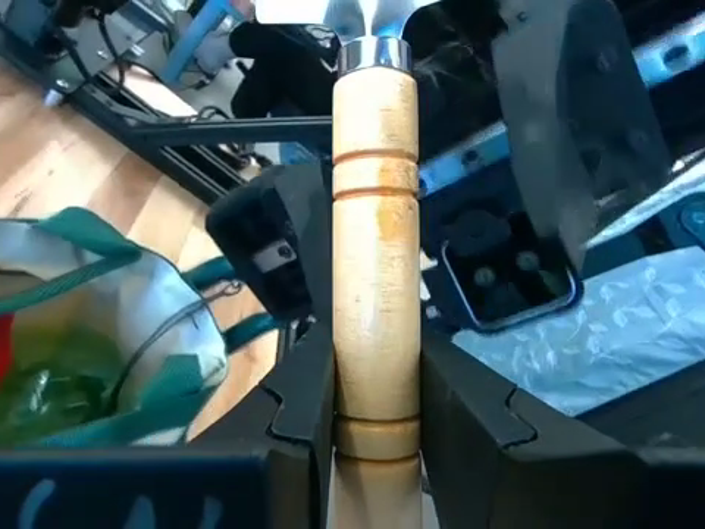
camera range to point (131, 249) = 0.220 metres
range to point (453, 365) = 0.085 metres
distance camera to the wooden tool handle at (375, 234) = 0.093 metres
